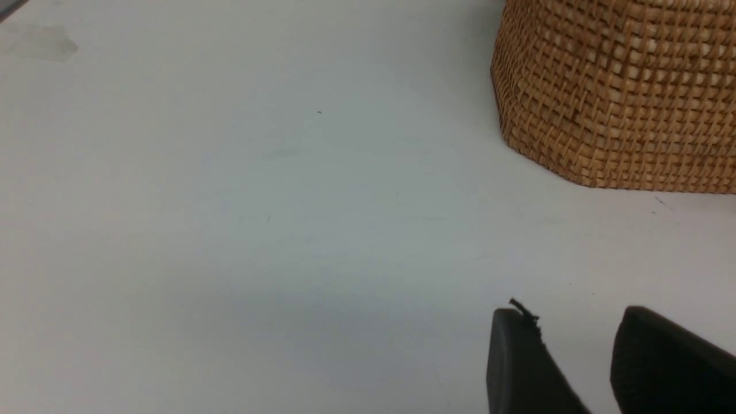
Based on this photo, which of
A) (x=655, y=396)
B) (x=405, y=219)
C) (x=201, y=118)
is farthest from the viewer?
(x=201, y=118)

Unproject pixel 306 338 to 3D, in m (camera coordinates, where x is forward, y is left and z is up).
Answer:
(0.233, 0.029, -0.056)

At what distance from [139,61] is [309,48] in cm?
12.7

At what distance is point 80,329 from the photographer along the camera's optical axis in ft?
0.758

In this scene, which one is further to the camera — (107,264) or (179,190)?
(179,190)

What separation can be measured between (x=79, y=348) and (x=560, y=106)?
0.270 metres

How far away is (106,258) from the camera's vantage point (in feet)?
0.849

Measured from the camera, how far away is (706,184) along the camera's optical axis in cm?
31.0

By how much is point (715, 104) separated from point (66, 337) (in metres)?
0.334

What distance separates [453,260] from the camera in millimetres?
269

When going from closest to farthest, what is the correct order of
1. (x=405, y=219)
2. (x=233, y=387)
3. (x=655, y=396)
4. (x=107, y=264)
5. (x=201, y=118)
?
1. (x=655, y=396)
2. (x=233, y=387)
3. (x=107, y=264)
4. (x=405, y=219)
5. (x=201, y=118)

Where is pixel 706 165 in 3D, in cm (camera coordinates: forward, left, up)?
(30.0, -19.3, 2.7)

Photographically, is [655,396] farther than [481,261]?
No

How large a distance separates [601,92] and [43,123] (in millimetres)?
332

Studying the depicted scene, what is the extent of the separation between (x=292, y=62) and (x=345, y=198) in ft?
0.499

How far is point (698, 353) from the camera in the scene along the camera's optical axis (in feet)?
0.303

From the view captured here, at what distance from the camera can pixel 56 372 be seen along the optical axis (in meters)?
0.216

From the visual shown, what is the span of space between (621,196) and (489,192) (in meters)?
0.079

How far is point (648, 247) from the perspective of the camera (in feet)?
0.927

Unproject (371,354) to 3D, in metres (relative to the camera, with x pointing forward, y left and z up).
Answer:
(0.229, -0.001, -0.062)

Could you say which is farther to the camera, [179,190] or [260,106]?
[260,106]

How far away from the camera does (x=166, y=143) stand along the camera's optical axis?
32.2 centimetres

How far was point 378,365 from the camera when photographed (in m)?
0.226
